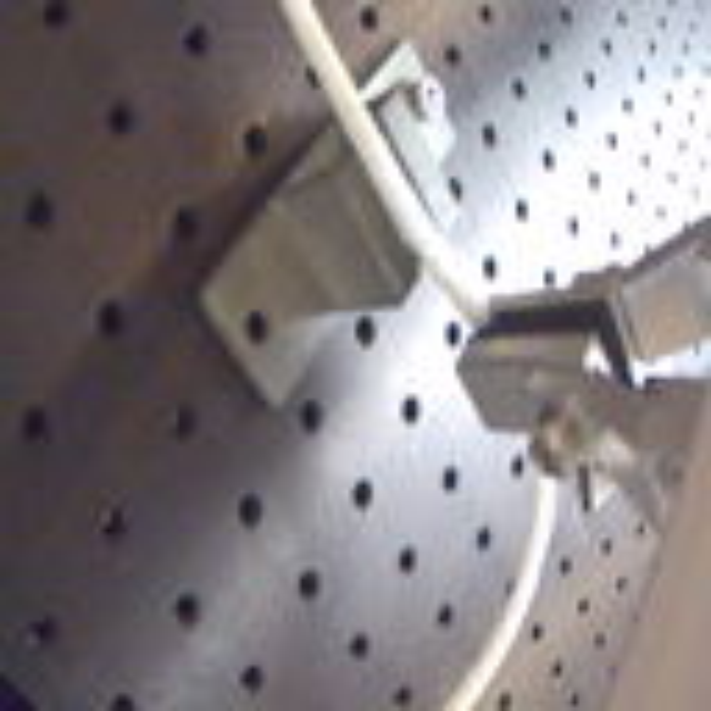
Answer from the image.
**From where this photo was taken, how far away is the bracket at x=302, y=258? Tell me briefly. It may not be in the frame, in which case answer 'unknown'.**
It's roughly 14.6 cm from the lens.

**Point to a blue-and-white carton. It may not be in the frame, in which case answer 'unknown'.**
unknown

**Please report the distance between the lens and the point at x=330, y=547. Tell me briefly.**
Looks like 15.8 cm.

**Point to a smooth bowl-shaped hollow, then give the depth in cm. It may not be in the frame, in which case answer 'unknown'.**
unknown

